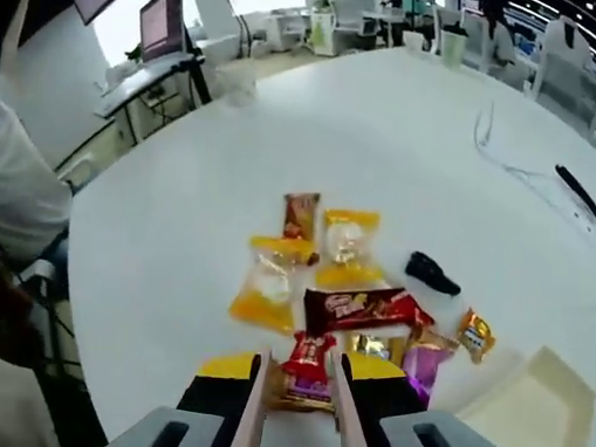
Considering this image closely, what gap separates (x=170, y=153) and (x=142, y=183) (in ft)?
0.233

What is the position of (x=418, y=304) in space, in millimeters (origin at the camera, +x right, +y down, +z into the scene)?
(88, 58, 159)

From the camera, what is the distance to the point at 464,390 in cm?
12.0

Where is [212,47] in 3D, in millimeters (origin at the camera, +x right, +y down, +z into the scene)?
(-660, -1379, 1485)

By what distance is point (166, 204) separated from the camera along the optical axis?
283 millimetres

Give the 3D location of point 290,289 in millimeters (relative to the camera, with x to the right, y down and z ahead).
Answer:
(-5, 49, 181)

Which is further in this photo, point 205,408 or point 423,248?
point 423,248

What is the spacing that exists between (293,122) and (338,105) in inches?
3.52

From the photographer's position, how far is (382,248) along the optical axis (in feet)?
0.668

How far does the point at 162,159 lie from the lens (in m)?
0.358

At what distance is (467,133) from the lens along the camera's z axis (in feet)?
1.013

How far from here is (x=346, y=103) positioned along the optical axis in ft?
1.271

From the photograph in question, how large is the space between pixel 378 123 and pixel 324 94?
145 mm

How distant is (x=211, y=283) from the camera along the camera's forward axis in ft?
0.673

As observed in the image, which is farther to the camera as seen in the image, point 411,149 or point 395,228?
point 411,149

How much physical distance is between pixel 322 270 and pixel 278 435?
0.130m

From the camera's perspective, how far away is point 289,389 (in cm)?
12.8

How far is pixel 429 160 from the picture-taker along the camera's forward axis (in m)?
0.273

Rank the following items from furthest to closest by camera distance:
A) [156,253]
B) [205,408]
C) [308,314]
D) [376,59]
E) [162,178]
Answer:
1. [376,59]
2. [162,178]
3. [156,253]
4. [308,314]
5. [205,408]

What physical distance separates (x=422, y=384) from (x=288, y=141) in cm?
31.3

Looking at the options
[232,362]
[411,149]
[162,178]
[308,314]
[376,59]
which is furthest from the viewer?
[376,59]

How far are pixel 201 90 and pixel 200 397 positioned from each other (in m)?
0.826

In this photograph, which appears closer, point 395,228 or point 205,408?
point 205,408
